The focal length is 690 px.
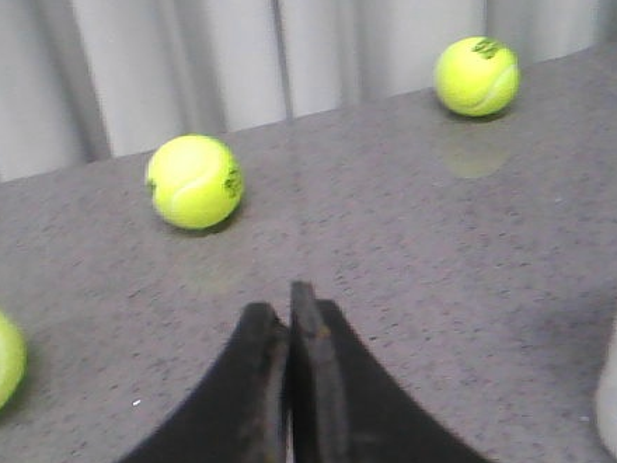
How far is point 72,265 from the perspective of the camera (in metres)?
0.483

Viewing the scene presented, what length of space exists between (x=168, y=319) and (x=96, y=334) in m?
0.045

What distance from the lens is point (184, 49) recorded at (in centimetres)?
58.0

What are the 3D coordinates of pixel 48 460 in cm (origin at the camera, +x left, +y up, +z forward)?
(13.5, -11.8, 36.3)

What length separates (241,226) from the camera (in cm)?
50.3

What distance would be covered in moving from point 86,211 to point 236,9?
20.1 cm

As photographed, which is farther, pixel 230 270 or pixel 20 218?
pixel 20 218

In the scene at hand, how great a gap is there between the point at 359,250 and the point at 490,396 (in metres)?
0.137

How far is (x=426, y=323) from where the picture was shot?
0.414 meters

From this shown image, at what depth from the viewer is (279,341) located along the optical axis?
11.2 cm

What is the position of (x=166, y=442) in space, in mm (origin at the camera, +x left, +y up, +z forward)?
(16, -23, 76)

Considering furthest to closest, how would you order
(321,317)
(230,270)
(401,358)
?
(230,270)
(401,358)
(321,317)

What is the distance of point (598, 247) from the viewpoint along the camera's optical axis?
45.3cm

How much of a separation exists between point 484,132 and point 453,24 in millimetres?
114

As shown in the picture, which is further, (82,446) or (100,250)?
(100,250)

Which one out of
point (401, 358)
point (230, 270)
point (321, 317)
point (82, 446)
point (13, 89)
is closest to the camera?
point (321, 317)

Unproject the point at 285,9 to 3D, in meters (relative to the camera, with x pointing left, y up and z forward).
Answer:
(0.019, 0.184, 0.561)

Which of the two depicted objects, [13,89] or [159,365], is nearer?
[159,365]

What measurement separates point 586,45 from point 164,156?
0.443 metres

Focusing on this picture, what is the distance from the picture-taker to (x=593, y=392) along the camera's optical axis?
368mm

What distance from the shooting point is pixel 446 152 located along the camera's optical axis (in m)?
0.557

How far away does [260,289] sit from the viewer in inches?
17.65

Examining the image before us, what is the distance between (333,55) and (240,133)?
10.8 centimetres
